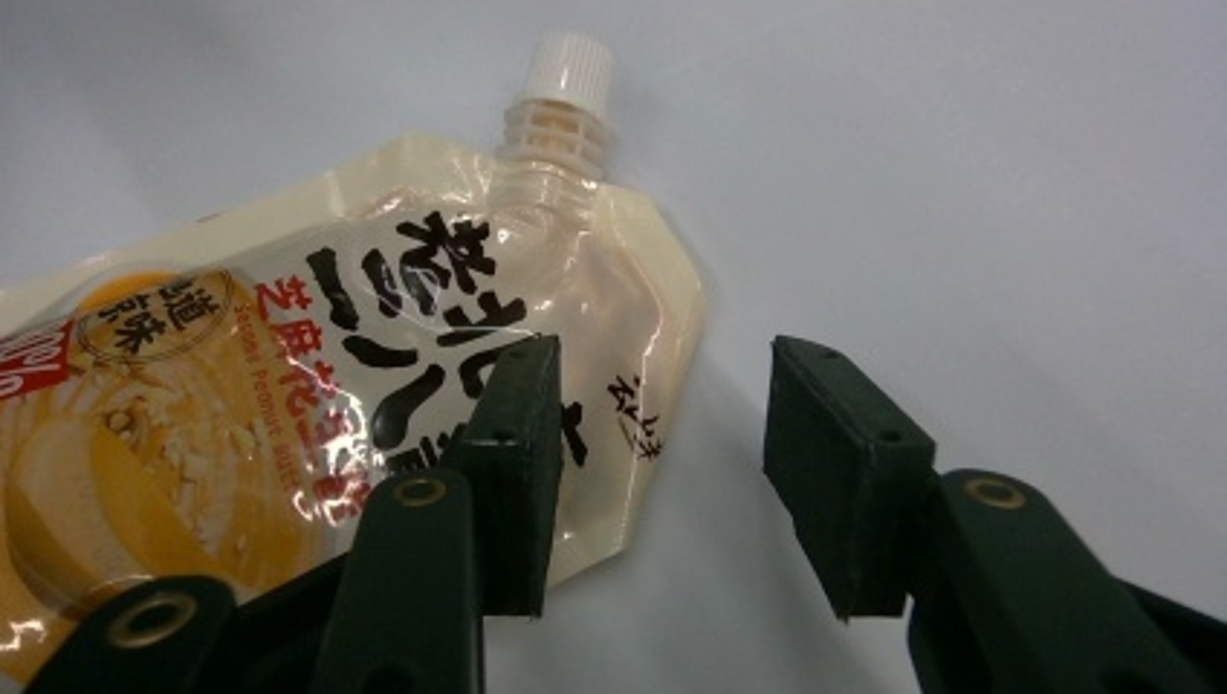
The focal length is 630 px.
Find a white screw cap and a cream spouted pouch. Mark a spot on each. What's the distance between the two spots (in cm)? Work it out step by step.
White screw cap: pixel (574, 62), depth ≈ 12.6 cm
Cream spouted pouch: pixel (232, 386), depth ≈ 10.4 cm
Gap across the image ≈ 8.4 cm
Depth gap = 12.6 - 10.4 = 2.2 cm
Straight-line distance = √(gap across the image² + depth gap²) = √(8.4² + 2.2²) = 8.7 cm
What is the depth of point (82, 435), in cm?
9.6
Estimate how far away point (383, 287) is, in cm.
12.2
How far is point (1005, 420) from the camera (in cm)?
12.1
